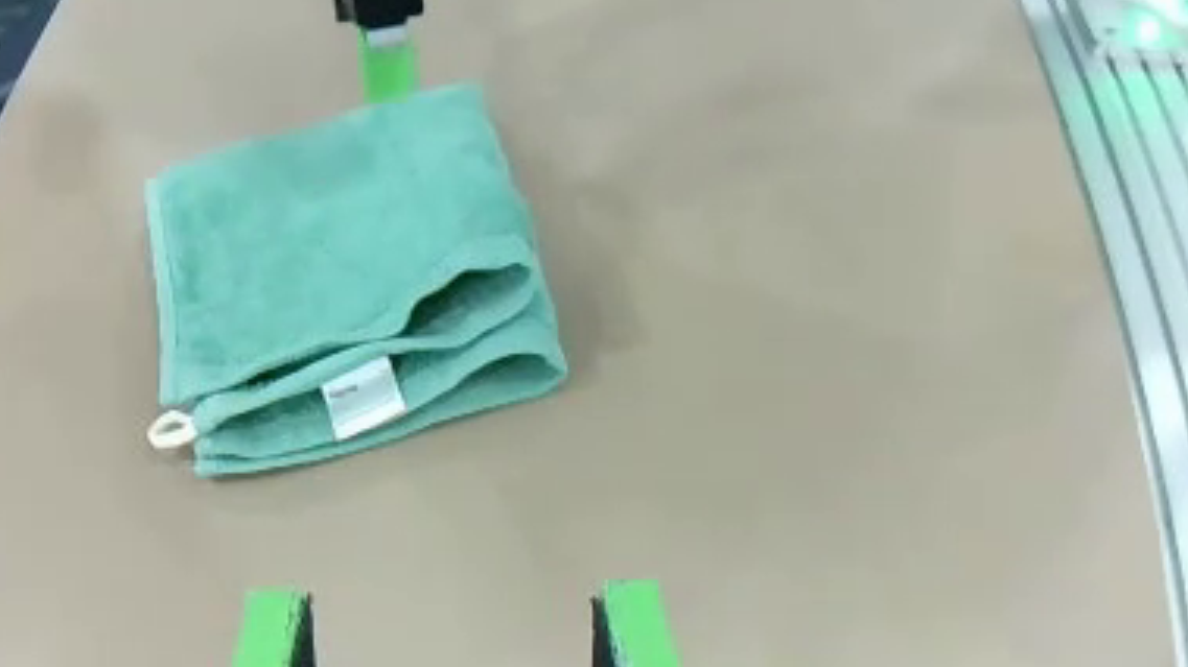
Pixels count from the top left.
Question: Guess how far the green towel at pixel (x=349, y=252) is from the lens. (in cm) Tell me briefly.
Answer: In this image, the depth of the green towel at pixel (x=349, y=252) is roughly 51.3 cm.

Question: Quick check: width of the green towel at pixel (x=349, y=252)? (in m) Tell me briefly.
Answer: Edge to edge, the green towel at pixel (x=349, y=252) spans 0.170 m.

